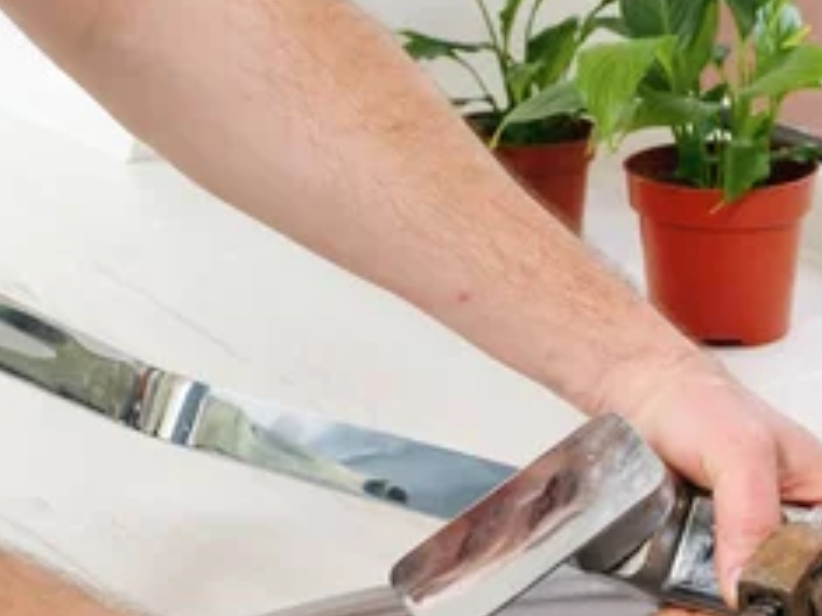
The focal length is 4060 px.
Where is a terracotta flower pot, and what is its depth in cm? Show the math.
Location: (722, 250)
Edges: (631, 159), (792, 320)
Span in the image = √((792 − 631)² + (320 − 159)²) = 228 px
Physical span ≈ 11.8 cm
Distance = focal length × physical span / span in the image = 4060 × 11.8 / 228 = 210.1 cm
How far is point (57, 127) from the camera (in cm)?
253.0
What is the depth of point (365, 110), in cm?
180.7
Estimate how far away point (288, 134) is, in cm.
180.9
